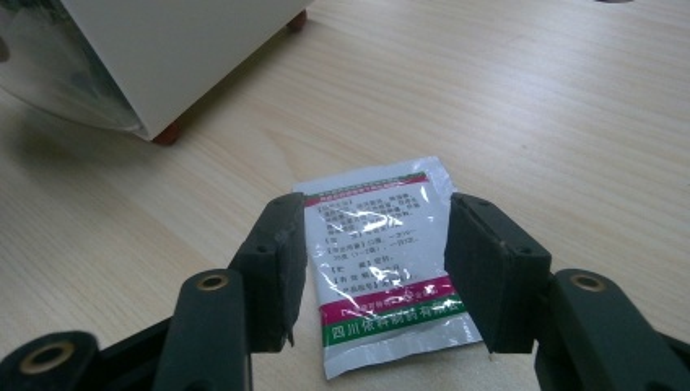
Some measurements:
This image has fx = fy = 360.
> How far away from the viewer does the point at (161, 287) sit?
A: 5.4 in
B: 11.5 in
C: 1.2 in
D: 2.5 in
A: 5.4 in
> How far from the camera would you say the point at (39, 246) is?
A: 5.9 in
B: 3.7 in
C: 9.4 in
A: 5.9 in
> Can you tell how far the point at (511, 173) is from the camera?
A: 4.4 in
B: 3.0 in
C: 6.3 in
C: 6.3 in
> Guess how far the point at (187, 181) is from the lens.
A: 4.2 in
B: 1.7 in
C: 6.6 in
D: 2.7 in
C: 6.6 in
> Report the point-to-point distance between the point at (23, 264) and the point at (511, 173).
A: 5.6 in
B: 18.8 in
C: 8.4 in
D: 12.5 in
C: 8.4 in
> Report the depth value at the point at (23, 264).
A: 3.3 in
B: 5.7 in
B: 5.7 in
